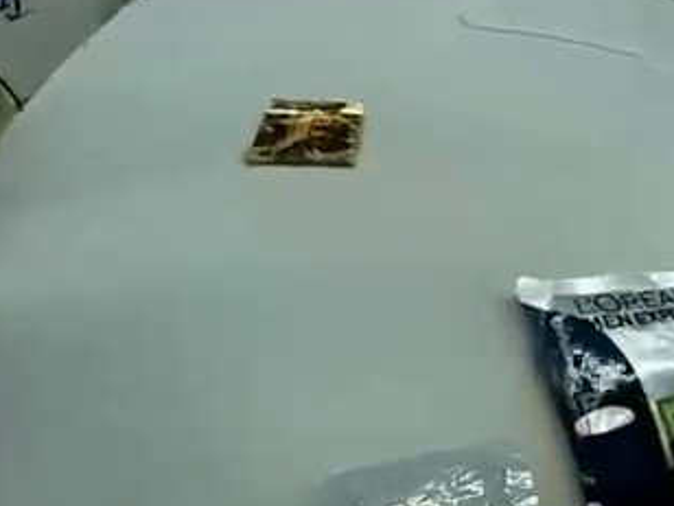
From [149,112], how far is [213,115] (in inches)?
2.33

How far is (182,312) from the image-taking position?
0.186 metres

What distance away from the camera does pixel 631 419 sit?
13.2cm

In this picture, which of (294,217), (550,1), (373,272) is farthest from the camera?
(550,1)

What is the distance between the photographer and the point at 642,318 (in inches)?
6.33

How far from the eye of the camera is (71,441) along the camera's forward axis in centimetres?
15.0

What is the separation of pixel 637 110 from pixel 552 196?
169 millimetres

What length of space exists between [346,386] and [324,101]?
0.198 meters

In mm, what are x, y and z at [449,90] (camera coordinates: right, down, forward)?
(72, -115, 303)

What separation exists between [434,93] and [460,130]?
1.96 inches

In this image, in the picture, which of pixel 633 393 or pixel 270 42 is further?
pixel 270 42

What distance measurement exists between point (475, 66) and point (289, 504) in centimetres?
32.7

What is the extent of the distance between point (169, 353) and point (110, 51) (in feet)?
1.416

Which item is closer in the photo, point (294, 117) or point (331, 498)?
point (331, 498)

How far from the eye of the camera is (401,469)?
0.123m

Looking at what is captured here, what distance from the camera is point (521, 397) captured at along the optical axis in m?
0.148

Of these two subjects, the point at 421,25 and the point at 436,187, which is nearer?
the point at 436,187

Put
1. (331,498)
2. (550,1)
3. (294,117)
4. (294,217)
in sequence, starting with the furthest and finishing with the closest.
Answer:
(550,1)
(294,117)
(294,217)
(331,498)

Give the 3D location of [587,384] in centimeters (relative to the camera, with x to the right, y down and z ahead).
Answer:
(9.0, 4.5, 14.4)

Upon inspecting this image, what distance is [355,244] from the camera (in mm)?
203

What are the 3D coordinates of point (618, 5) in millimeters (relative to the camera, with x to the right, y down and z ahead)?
(408, -433, 572)

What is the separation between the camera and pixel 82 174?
0.271 metres

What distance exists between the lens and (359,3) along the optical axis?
0.460 metres
